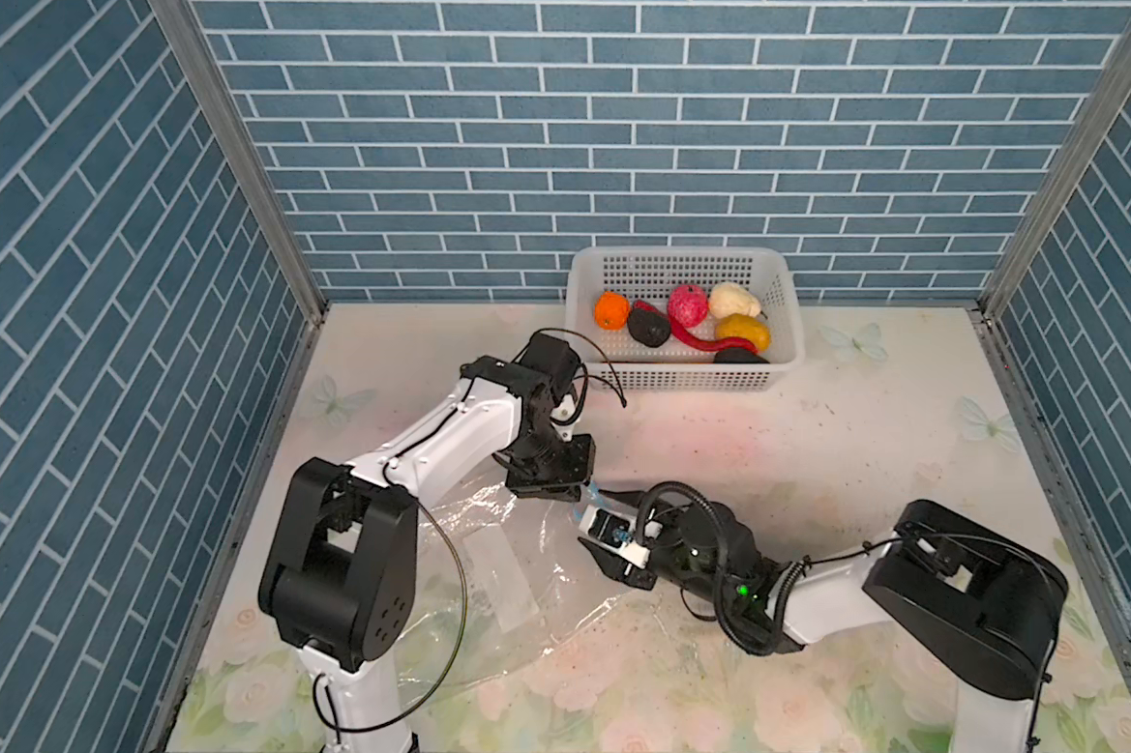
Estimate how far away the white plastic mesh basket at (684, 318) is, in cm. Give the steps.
Opposite edges: (684, 246), (684, 390)
Physical size ≈ 24.2 cm
Apparent size = 390 − 246 = 144 px
Focal length ≈ 710 px
Depth = focal length × physical size / apparent size = 710 × 24.2 / 144 = 119.3 cm
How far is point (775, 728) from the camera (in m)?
0.813
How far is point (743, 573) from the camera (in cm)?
70.9
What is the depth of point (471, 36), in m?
0.909
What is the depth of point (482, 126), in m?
1.008
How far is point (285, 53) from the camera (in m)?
0.924
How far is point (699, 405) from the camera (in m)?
1.092
